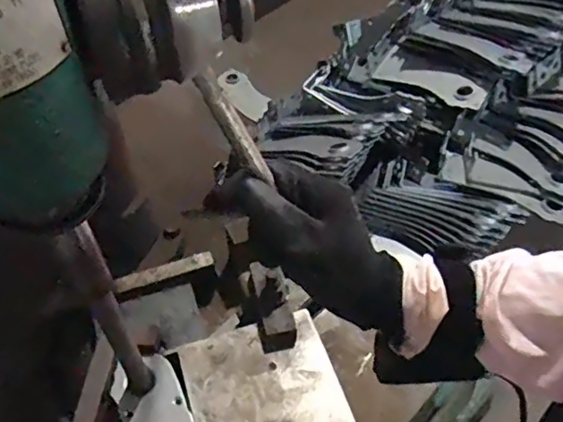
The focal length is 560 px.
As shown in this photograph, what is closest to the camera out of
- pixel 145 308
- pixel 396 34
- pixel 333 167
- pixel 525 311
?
pixel 525 311

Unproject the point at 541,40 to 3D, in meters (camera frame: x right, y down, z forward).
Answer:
(0.355, -0.233, 0.791)

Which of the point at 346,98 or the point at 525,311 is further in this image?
the point at 346,98

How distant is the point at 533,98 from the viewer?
0.790 metres

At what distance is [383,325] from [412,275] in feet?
0.130

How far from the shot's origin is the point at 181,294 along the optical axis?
602 mm

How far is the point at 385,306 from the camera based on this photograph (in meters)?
0.363

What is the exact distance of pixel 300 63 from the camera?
103.0 centimetres

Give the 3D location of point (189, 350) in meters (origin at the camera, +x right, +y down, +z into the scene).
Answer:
(-0.085, 0.129, 0.514)

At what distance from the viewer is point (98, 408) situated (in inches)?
18.41

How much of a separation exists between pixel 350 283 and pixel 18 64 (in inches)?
9.15

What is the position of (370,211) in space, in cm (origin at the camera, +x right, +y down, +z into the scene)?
(11.4, 0.1, 73.9)

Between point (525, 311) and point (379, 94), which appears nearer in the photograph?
point (525, 311)

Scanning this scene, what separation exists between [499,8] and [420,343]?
2.186 ft

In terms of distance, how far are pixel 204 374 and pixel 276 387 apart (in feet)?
0.211

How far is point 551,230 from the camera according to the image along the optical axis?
70.0 cm

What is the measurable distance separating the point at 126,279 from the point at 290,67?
1.921 ft

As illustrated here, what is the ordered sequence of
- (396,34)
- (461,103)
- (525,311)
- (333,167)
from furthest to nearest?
(396,34), (461,103), (333,167), (525,311)

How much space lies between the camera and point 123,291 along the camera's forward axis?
0.576 metres

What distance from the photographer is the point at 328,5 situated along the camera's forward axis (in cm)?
141.4

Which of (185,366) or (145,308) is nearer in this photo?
(185,366)

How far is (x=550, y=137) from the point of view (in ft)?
2.473

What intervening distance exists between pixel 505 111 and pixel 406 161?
0.524 ft
